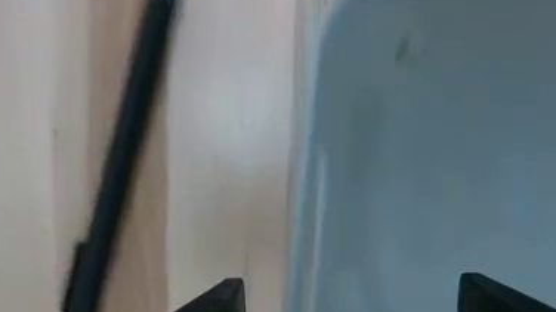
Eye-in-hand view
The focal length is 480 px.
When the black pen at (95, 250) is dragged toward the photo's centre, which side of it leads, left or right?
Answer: right
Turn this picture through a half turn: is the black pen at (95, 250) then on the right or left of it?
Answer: right
